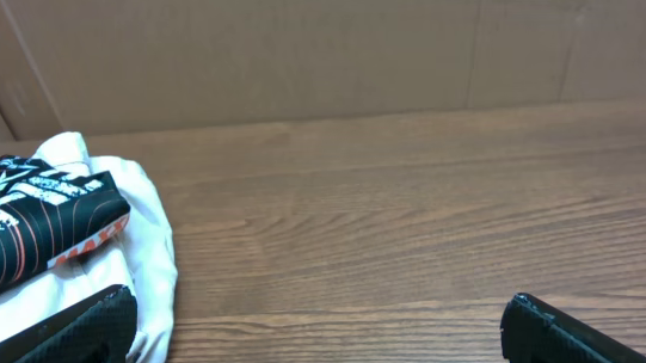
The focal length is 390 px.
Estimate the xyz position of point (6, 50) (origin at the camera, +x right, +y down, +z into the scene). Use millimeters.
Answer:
(-481, -199, 577)

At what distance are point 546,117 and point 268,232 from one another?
0.447 meters

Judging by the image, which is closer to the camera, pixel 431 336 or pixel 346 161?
pixel 431 336

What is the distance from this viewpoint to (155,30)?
557 mm

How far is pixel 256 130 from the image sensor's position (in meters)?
0.600

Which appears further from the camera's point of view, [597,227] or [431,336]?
[597,227]

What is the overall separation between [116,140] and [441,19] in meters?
0.528

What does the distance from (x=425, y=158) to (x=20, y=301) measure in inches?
16.36

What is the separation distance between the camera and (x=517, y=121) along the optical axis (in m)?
0.561

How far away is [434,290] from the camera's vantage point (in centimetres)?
31.0

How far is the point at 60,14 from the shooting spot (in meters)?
0.547

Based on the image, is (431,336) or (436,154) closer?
(431,336)

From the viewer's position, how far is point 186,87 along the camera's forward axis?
0.604 m

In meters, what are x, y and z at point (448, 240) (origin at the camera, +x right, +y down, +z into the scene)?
(0.115, 0.054, 0.358)

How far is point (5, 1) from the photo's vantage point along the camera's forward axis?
538 millimetres

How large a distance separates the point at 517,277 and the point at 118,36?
59.7cm

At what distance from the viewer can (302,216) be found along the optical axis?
405mm

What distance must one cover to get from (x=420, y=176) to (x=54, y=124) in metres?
0.602

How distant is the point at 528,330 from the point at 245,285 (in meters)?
0.272

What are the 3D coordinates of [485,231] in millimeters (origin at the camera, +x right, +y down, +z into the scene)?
(153, 47, 366)

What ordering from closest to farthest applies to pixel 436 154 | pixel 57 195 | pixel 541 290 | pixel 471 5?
pixel 57 195, pixel 541 290, pixel 436 154, pixel 471 5

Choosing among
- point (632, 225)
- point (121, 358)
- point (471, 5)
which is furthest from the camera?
point (471, 5)

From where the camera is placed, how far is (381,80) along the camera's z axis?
1.947ft
